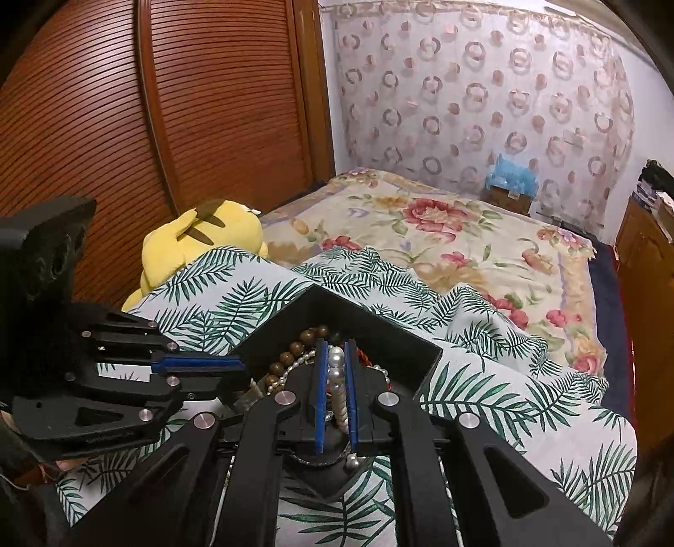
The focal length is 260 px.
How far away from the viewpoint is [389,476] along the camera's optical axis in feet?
0.496

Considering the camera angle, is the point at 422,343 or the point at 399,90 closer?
the point at 422,343

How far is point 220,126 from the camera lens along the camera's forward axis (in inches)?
29.81

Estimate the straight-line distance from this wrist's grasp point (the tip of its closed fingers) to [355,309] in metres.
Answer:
0.082

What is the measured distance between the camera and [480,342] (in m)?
0.452

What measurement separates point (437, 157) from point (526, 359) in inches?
67.14

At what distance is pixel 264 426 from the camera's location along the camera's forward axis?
2.53 inches

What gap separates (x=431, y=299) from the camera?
635mm

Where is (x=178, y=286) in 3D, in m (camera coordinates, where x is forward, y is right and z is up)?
(0.349, -0.241, -0.004)

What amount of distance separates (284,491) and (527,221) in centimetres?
125.3

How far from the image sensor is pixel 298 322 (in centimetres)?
23.3

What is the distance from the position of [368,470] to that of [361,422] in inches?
5.13

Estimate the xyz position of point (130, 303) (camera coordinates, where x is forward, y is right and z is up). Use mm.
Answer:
(567, -580, -56)

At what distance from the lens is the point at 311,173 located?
1.263 meters

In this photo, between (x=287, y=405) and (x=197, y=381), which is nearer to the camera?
(x=287, y=405)

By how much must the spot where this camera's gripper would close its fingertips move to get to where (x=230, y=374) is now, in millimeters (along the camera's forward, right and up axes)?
(7, -62, -16)

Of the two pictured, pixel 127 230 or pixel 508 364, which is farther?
pixel 127 230

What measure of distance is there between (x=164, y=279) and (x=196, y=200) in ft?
1.402

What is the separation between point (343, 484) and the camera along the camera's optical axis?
142mm

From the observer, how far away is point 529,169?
1285 millimetres

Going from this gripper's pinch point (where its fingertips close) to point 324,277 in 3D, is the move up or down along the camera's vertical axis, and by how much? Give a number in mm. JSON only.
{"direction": "up", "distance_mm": 55}

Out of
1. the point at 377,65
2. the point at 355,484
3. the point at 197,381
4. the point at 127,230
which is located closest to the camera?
the point at 197,381

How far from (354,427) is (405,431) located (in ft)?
0.052

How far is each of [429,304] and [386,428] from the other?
59.6cm

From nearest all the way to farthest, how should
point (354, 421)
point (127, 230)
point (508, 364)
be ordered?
point (354, 421), point (508, 364), point (127, 230)

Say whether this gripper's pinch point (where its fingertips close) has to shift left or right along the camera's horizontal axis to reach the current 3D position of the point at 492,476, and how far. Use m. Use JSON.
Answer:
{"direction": "right", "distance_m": 0.038}

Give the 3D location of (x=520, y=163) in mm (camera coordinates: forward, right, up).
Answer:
(1315, 1274, 833)
